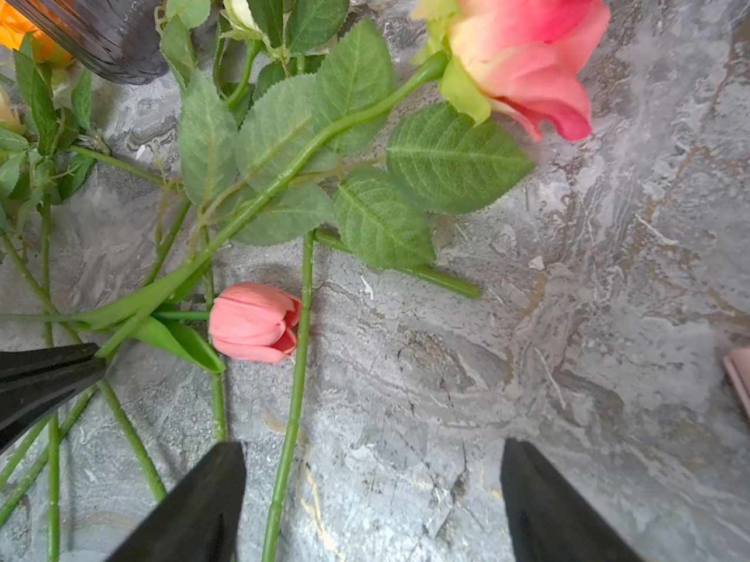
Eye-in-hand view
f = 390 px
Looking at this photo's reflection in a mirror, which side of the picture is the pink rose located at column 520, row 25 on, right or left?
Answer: left
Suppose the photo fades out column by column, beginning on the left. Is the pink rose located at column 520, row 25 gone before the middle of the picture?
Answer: no
